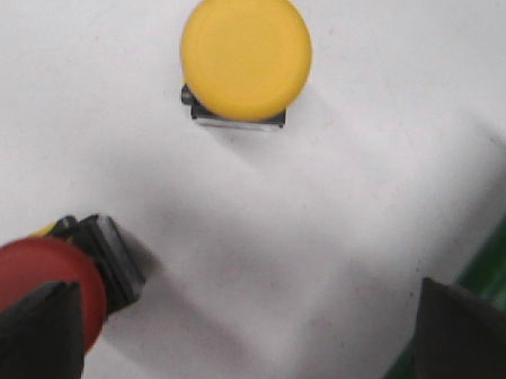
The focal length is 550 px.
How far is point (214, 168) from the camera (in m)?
0.235
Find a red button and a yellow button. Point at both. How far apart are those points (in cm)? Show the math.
Red button: pixel (25, 263), depth ≈ 15.7 cm
Yellow button: pixel (246, 51), depth ≈ 16.0 cm
Offset in the image plane ≈ 8.7 cm
Depth offset = 16.0 - 15.7 = 0.3 cm
Total distance = sqrt(offset in the image plane^2 + depth offset^2) = sqrt(8.7^2 + 0.3^2) = 8.7 cm
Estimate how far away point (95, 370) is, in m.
0.232
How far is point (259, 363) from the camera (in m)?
0.235
